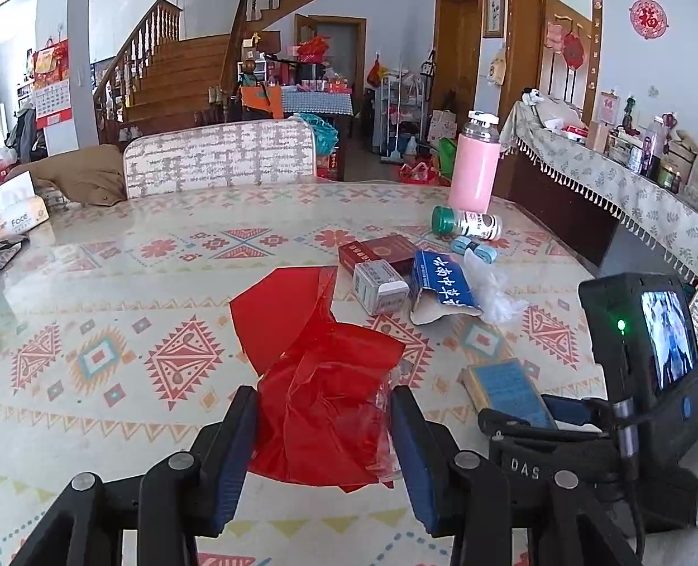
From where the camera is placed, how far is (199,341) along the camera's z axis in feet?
0.946

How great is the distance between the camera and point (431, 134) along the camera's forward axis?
11.336 feet

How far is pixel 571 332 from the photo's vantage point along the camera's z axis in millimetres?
331

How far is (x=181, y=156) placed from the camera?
1.986ft

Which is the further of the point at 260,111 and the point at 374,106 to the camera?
the point at 374,106

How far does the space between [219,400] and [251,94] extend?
2596 millimetres

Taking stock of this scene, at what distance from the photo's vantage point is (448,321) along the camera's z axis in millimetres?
335

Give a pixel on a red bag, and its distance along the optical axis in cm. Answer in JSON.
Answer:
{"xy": [321, 381], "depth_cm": 11.3}

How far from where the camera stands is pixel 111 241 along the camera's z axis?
445 mm

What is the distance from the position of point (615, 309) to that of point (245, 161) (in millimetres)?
664

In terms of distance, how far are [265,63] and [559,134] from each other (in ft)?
7.890

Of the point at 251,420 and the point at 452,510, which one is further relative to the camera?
the point at 251,420

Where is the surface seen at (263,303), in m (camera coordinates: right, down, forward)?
(-0.032, 0.007, 0.127)

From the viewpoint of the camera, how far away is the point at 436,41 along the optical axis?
307.6 cm

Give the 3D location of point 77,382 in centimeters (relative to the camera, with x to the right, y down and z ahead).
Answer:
(-24.2, 8.6, 22.7)

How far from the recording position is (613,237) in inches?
58.14

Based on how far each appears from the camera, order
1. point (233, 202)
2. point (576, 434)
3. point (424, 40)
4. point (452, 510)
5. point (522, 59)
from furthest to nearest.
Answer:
point (424, 40), point (522, 59), point (233, 202), point (576, 434), point (452, 510)

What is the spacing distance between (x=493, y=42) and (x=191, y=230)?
2.956 m
